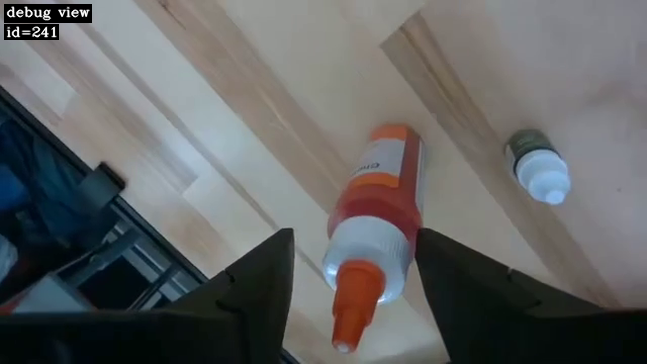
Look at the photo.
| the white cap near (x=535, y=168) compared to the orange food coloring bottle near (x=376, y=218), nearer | the orange food coloring bottle |
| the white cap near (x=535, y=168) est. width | 0.02 meters |
